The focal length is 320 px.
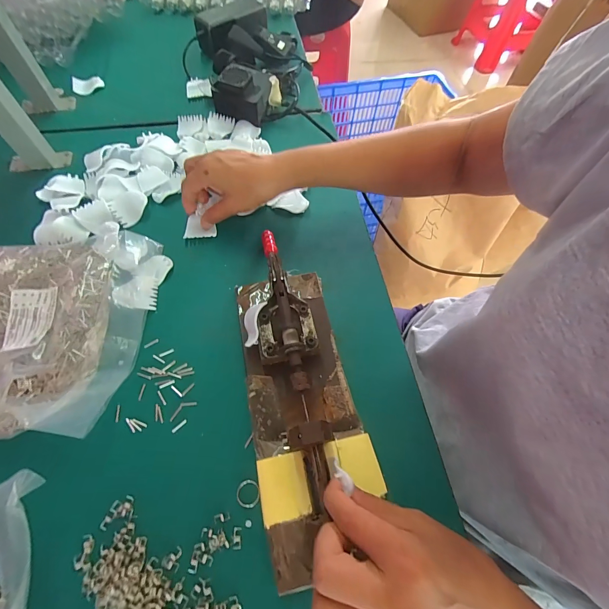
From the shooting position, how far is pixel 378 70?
1.914m

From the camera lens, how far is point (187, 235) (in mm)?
417

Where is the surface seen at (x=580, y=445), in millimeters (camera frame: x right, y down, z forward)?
(162, 83, 188)

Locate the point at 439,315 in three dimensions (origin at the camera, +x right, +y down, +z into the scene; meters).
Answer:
(0.184, 0.016, 0.439)

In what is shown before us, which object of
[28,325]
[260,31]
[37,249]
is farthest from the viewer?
[260,31]

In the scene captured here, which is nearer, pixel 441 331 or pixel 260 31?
pixel 441 331

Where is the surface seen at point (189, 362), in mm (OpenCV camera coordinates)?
(-122, 62, 341)

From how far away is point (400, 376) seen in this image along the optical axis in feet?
1.117

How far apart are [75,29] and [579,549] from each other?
95.0 cm

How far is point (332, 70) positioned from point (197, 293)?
5.430 feet

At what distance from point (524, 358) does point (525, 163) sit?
17.4 cm

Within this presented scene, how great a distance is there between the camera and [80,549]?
265 millimetres

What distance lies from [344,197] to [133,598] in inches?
18.18

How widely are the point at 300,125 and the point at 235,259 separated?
261 mm

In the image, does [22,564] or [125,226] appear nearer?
[22,564]

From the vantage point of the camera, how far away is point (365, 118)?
4.244 feet

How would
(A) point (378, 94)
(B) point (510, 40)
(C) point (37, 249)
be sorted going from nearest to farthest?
(C) point (37, 249)
(A) point (378, 94)
(B) point (510, 40)

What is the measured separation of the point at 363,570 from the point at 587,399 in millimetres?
164

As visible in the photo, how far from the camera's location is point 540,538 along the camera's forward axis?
21.2 cm

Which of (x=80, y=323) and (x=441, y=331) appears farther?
(x=441, y=331)

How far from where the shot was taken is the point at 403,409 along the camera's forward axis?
32.6cm

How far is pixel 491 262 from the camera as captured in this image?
1.246 m

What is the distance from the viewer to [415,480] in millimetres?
296
